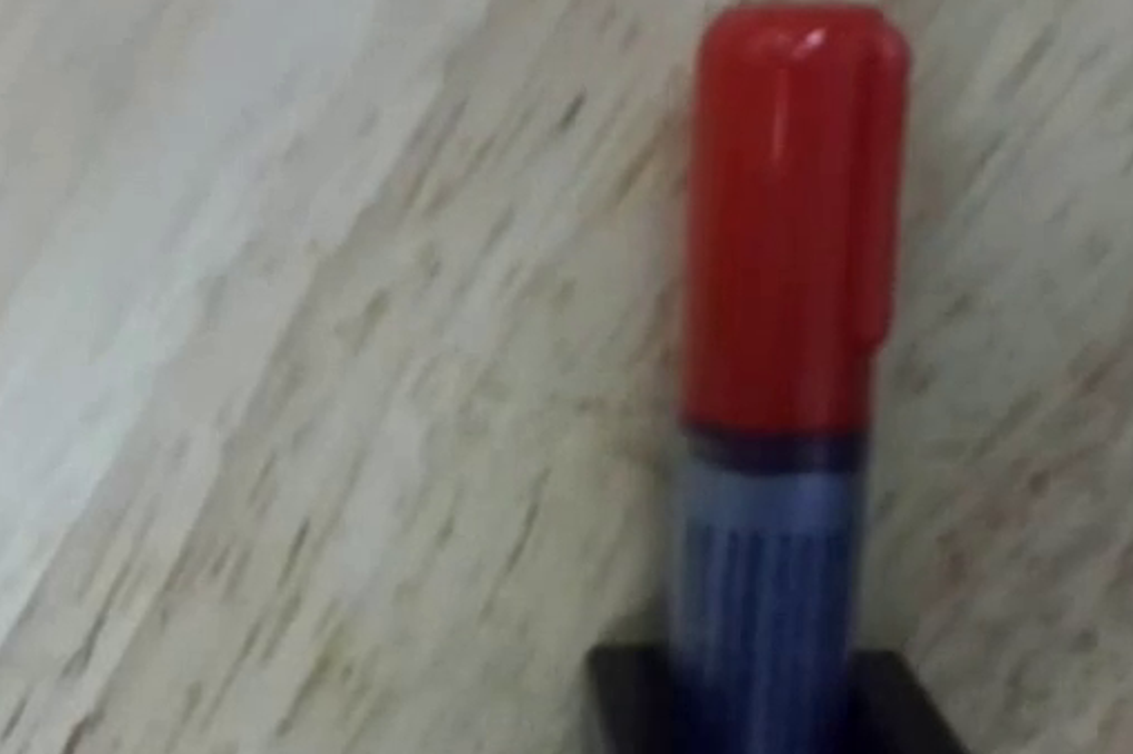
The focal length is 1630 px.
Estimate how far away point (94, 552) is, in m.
0.167
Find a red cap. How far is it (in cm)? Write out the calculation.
Location: (806, 63)
Opposite edges: (781, 432), (806, 5)
Size in pixels = √((806 − 781)² + (432 − 5)²) = 428 px
True size ≈ 3.7 cm
Depth = focal length × true size ÷ size in pixels = 1630 × 3.7 ÷ 428 = 14.1 cm
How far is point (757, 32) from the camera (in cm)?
14.0
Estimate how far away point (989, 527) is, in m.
0.167
